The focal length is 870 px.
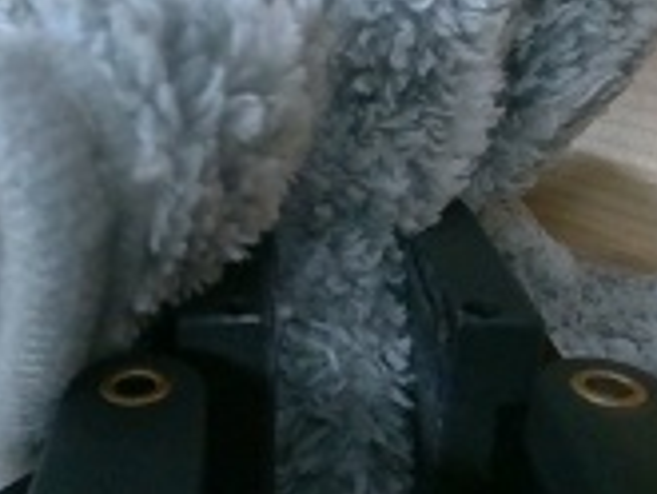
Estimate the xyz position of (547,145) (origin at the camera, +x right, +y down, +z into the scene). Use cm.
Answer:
(2.7, -1.3, 11.2)

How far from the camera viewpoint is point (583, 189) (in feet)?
0.490

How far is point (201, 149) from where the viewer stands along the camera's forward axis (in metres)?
0.077

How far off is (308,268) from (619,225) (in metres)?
0.073

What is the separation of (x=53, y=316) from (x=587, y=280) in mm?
77

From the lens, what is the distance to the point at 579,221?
147mm

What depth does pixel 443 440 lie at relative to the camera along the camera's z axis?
80mm

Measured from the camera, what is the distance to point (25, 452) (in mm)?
78

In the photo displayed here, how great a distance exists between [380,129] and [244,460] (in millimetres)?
36

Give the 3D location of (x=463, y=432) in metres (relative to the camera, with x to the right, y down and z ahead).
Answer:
(0.012, 0.016, 0.080)

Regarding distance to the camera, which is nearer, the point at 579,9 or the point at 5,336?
the point at 5,336

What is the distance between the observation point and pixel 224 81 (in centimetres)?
7.8

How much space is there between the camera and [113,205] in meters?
0.076

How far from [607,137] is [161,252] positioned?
0.322ft

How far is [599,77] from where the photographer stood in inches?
4.15

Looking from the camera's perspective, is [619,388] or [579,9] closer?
[619,388]

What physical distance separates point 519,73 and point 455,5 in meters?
0.019

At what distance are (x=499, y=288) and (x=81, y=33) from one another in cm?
4.5

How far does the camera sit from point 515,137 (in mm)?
109

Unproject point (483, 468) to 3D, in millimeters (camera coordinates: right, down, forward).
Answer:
(14, 20, 81)
